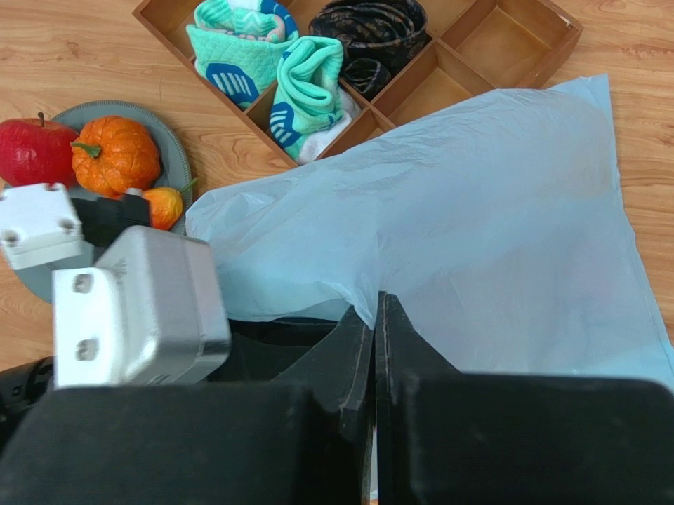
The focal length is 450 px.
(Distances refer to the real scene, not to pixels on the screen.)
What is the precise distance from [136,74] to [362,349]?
0.53 m

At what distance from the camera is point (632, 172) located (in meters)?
0.38

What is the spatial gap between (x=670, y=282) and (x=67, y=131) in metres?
0.58

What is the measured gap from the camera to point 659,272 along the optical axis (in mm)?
368

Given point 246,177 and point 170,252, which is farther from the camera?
point 246,177

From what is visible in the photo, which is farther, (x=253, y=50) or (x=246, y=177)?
(x=246, y=177)

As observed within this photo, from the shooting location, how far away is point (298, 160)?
0.42 meters

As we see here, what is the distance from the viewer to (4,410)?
179 mm

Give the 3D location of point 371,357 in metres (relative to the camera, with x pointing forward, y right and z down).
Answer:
(0.096, 0.007, 0.022)

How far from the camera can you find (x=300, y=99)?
372 millimetres

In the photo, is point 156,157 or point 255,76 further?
point 156,157

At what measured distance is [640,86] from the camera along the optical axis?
0.39 meters

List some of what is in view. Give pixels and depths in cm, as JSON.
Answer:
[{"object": "ribbed orange fruit", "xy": [116, 155], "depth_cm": 44.0}, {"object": "grey plate", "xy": [175, 158], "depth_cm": 46.8}, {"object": "red apple", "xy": [33, 150], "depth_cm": 44.5}, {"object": "small red-orange fruit", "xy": [163, 207], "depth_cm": 43.5}]

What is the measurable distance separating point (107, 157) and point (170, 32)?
6.48 inches

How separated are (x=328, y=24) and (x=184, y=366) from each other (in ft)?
1.17

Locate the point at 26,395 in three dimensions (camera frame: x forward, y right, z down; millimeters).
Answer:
(189, -122, 57)

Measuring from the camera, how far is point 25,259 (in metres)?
0.14

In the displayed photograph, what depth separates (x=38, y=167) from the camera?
17.73 inches
